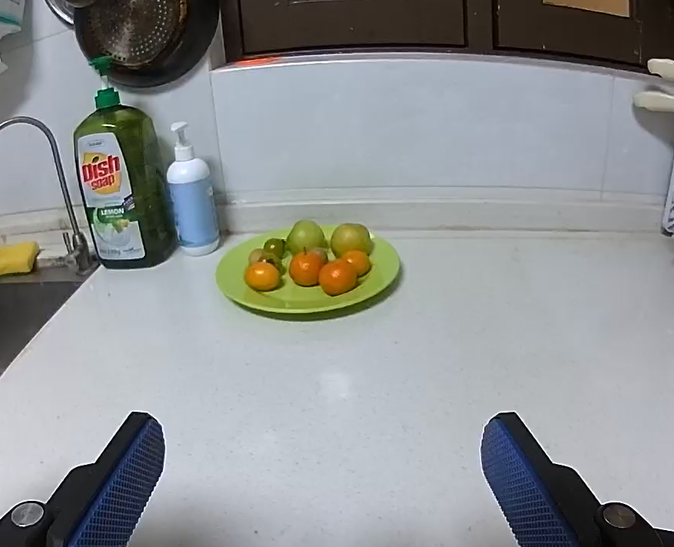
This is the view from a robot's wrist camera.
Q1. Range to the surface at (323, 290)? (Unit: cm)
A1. 53.9

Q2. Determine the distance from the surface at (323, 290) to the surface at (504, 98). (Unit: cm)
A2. 37.5

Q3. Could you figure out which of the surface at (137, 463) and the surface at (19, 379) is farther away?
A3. surface at (19, 379)

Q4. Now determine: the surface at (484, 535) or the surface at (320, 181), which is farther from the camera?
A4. surface at (320, 181)

